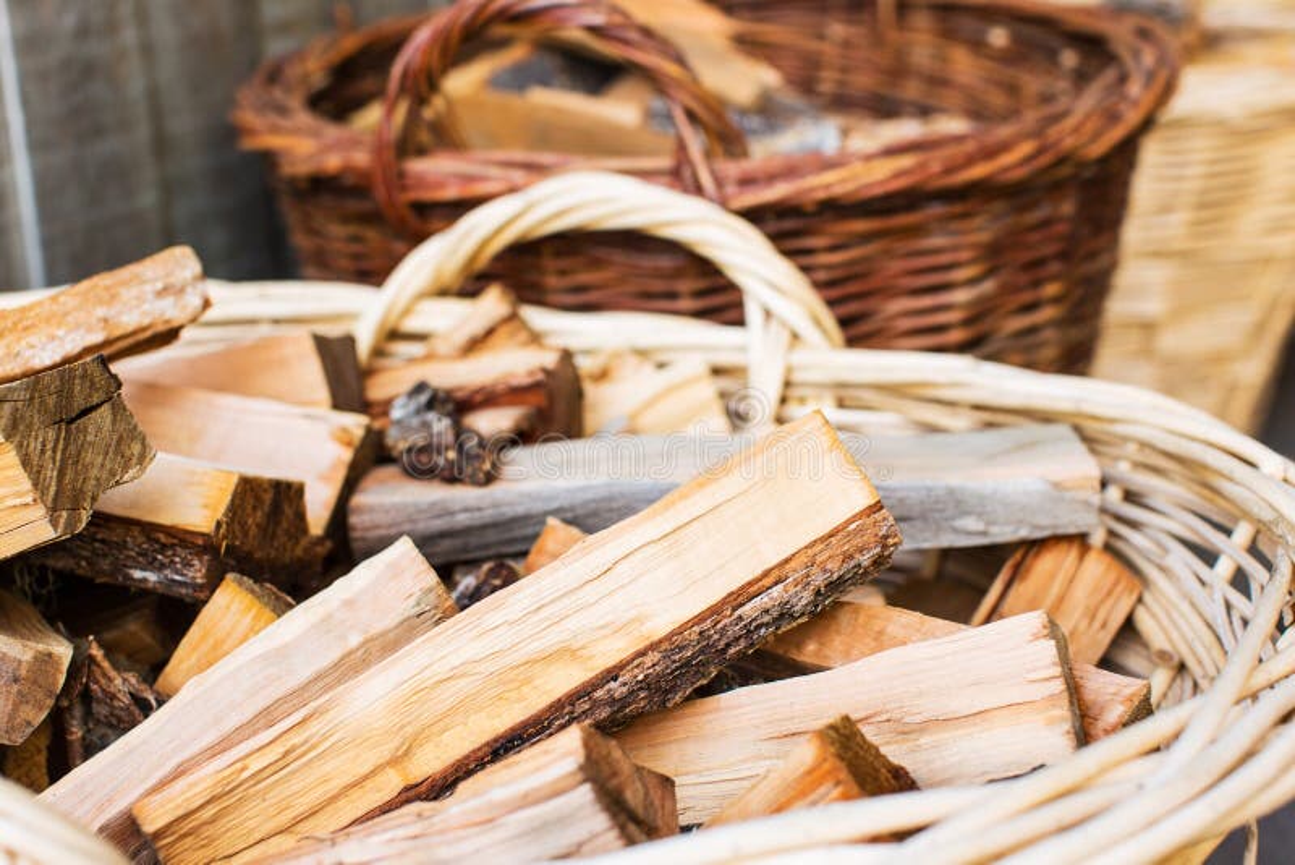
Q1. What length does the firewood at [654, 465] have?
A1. 28.6 centimeters end to end.

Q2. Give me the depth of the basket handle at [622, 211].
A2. 75.9 centimeters from the camera.

